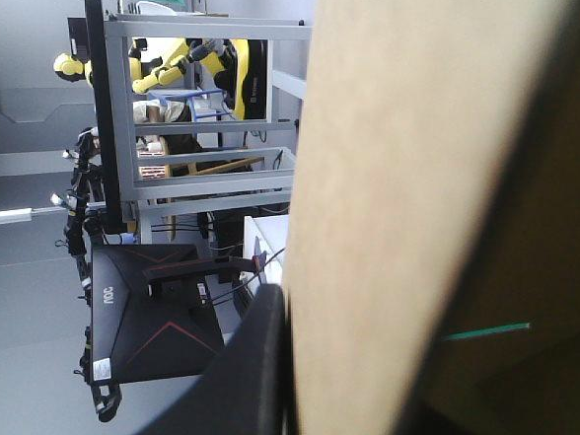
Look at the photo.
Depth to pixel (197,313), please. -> The depth is 1.48m.
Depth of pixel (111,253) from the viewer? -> It's about 1.71m away.
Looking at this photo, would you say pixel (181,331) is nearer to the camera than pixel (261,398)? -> No
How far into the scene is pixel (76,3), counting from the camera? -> Its depth is about 3.52m.
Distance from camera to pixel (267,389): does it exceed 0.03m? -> Yes
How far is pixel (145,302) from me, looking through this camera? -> I'd estimate 1.51m.
